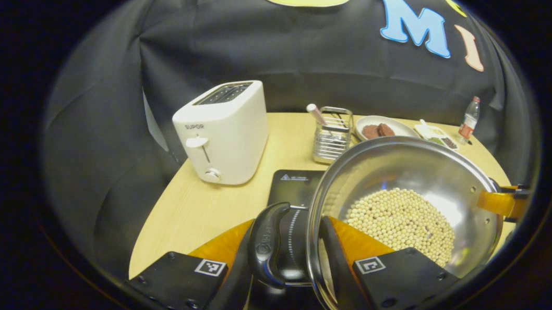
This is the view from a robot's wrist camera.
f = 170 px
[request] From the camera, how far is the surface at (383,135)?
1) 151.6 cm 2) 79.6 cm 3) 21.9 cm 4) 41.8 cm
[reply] 4)
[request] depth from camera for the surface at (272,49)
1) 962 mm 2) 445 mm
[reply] 2)
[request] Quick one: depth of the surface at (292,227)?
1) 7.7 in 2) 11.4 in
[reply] 1)
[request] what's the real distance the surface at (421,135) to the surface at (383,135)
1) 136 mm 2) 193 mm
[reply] 2)
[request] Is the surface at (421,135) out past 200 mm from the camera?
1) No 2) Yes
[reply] 2)
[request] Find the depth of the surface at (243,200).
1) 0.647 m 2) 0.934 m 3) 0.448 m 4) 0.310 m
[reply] 4)
